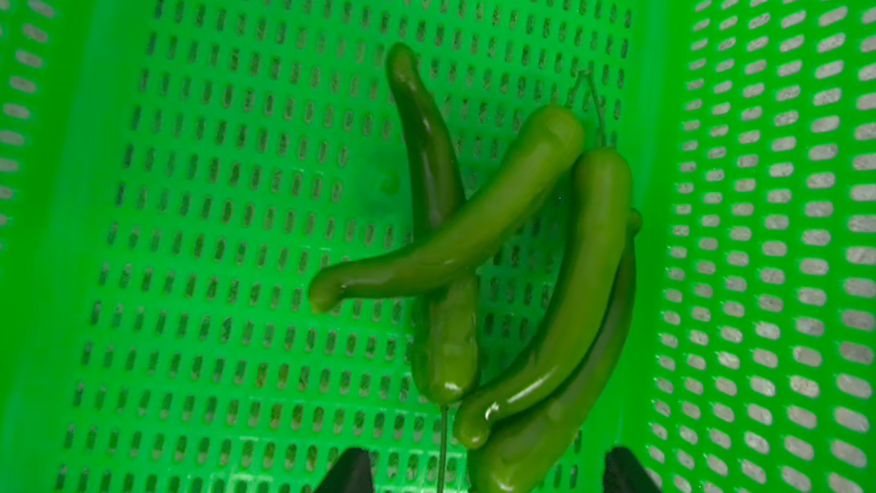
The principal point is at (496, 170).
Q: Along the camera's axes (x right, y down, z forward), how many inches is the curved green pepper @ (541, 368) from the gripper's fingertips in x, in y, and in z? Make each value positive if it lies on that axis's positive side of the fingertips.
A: (0.6, 0.1, 2.2)
